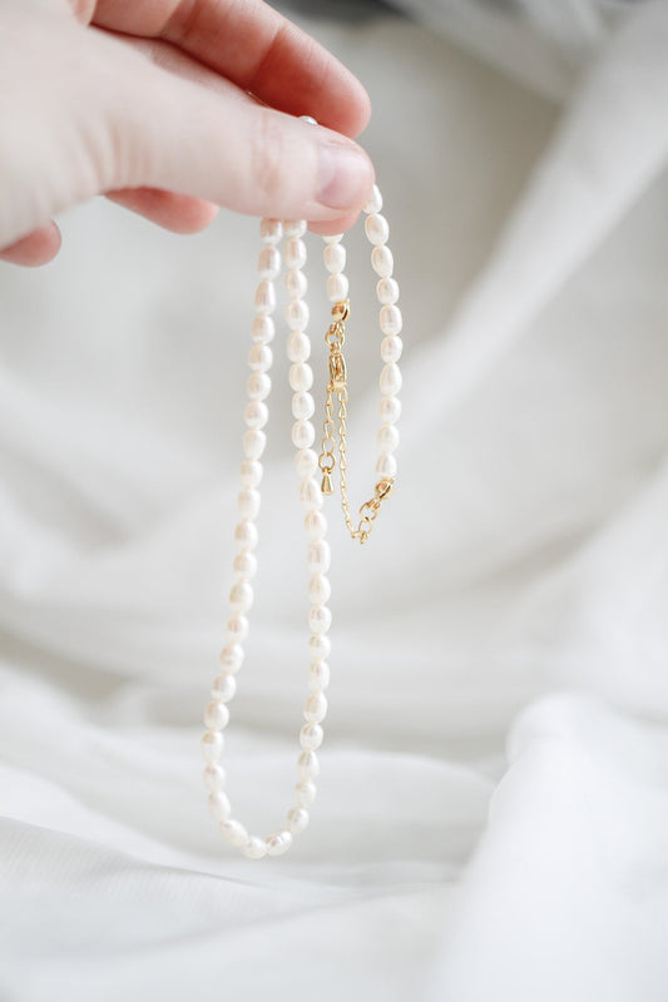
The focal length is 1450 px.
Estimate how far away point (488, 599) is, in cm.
35.8
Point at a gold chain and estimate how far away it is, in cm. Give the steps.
Location: (341, 432)
Edges: (334, 304), (361, 542)
Size in the image = √((361 − 334)² + (542 − 304)²) = 240 px
Actual size ≈ 4.6 cm
Depth = focal length × actual size / size in the image = 1450 × 4.6 / 240 = 27.8 cm
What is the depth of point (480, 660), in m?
0.331
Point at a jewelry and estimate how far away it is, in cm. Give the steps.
Location: (307, 489)
Edges: (252, 854), (377, 193)
Size in the image = √((377 − 252)² + (854 − 193)²) = 673 px
Actual size ≈ 12.4 cm
Depth = focal length × actual size / size in the image = 1450 × 12.4 / 673 = 26.7 cm
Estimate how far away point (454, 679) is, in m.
0.328
